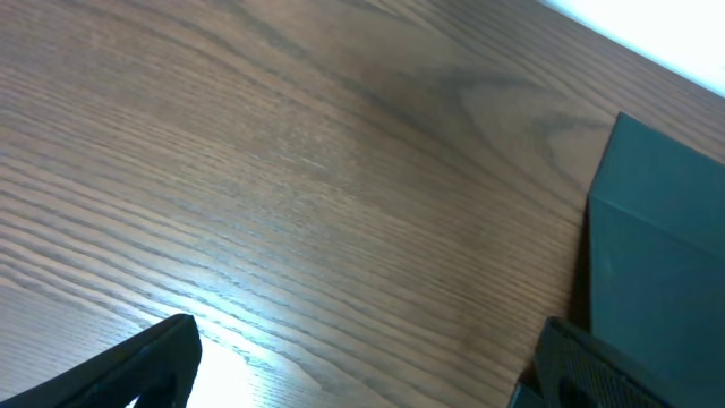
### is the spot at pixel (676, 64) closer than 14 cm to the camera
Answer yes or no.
no

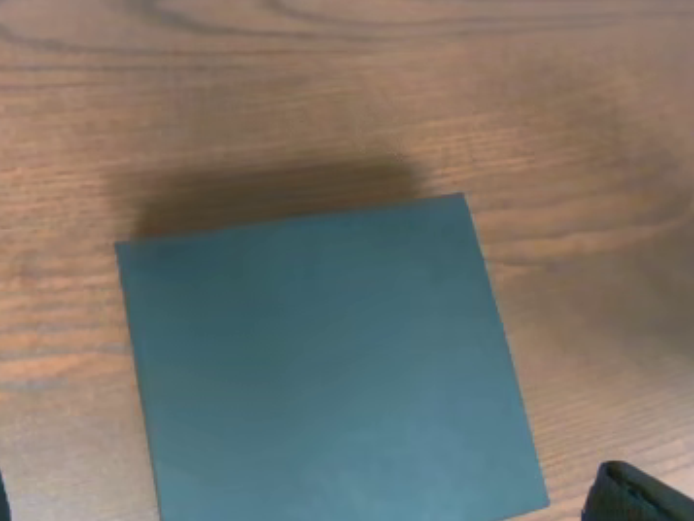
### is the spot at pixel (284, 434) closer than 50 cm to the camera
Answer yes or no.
yes

